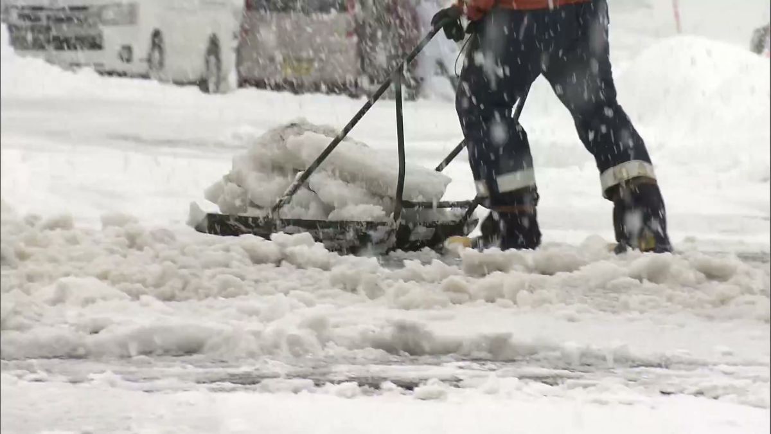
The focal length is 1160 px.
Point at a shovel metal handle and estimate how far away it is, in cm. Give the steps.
Location: (352, 121)
Endpoints: (270, 214), (446, 19)
Span in the image = sqrt((446 - 270)**2 + (214 - 19)**2) = 263 px
Actual span ~ 99.6 cm
Distance = focal length * actual span / span in the image = 1160 * 99.6 / 263 = 439.3 cm
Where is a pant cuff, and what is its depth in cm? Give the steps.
Location: (624, 173)
Endpoints: (600, 183), (652, 164)
Span in the image = sqrt((652 - 600)**2 + (183 - 164)**2) = 55 px
Actual span ~ 20.6 cm
Distance = focal length * actual span / span in the image = 1160 * 20.6 / 55 = 434.5 cm
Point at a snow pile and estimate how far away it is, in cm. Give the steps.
Location: (327, 187)
Endpoints: (209, 187), (446, 184)
Span in the image = sqrt((446 - 209)**2 + (187 - 184)**2) = 237 px
Actual span ~ 90.4 cm
Distance = focal length * actual span / span in the image = 1160 * 90.4 / 237 = 442.5 cm
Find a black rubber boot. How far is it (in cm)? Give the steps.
Location: (640, 216)
Endpoints: (631, 179), (647, 251)
Span in the image = sqrt((647 - 631)**2 + (251 - 179)**2) = 74 px
Actual span ~ 27.7 cm
Distance = focal length * actual span / span in the image = 1160 * 27.7 / 74 = 434.2 cm
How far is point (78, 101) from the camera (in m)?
4.919
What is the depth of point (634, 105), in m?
4.339
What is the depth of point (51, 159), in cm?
491.6
